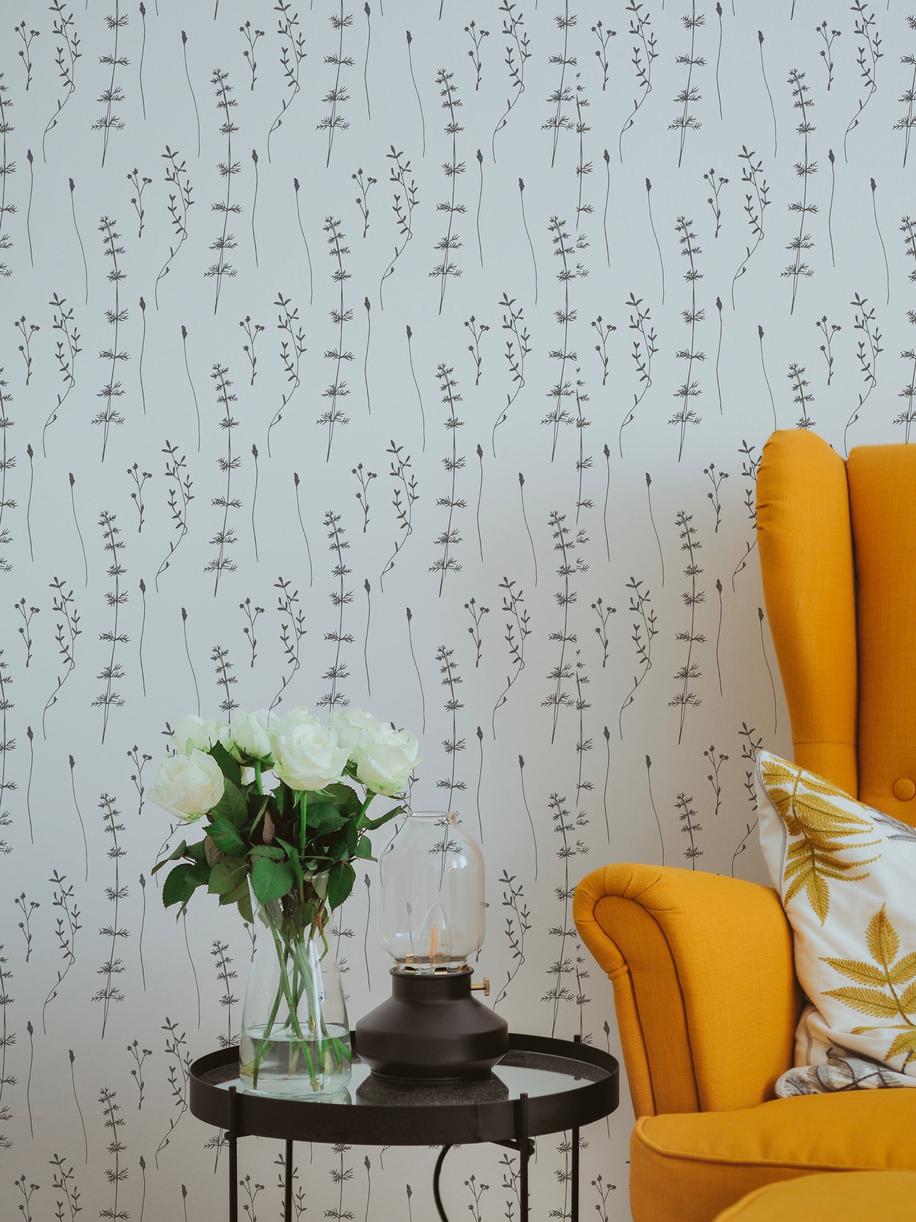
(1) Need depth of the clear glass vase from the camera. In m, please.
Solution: 1.58 meters
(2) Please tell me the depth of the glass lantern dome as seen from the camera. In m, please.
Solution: 1.65 meters
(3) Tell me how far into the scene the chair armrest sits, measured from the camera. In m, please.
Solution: 1.54 meters
